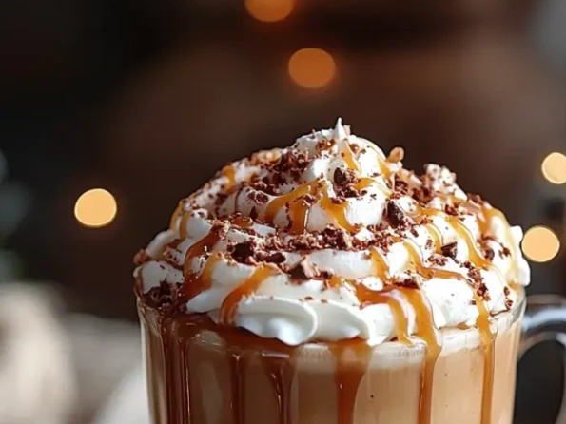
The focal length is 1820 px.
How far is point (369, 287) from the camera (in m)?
0.436
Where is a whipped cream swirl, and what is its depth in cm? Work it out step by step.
Pixel: (334, 245)
Edges: (138, 254), (518, 248)
Span in the image = sqrt((518 - 138)^2 + (254 - 248)^2) = 380 px
True span: about 9.4 cm
Distance from the camera = focal length * true span / span in the image = 1820 * 9.4 / 380 = 45.0 cm
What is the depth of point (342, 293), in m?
0.433
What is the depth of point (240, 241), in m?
0.446
